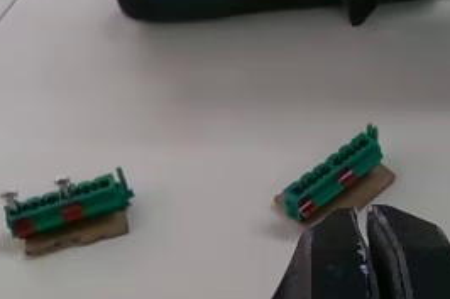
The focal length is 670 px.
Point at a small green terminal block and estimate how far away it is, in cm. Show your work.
Location: (352, 163)
Opposite edges: (286, 212), (378, 143)
Apparent size = sqrt((378 - 286)^2 + (212 - 143)^2) = 115 px
Actual size: about 4.6 cm
Depth = focal length * actual size / apparent size = 670 * 4.6 / 115 = 26.8 cm
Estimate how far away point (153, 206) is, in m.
0.28
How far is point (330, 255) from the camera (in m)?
0.08
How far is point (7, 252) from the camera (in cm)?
27.0
